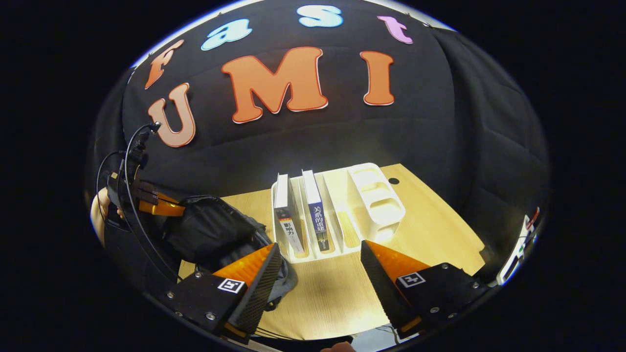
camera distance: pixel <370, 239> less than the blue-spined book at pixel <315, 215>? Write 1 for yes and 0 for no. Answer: 0
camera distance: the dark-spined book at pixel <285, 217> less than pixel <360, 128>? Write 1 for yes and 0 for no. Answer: 1
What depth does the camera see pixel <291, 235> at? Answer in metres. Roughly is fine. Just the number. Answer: 0.39
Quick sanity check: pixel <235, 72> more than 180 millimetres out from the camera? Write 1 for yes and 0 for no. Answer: 1
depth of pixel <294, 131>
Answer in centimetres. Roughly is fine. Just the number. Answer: 58
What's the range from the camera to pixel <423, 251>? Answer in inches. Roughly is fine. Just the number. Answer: 14
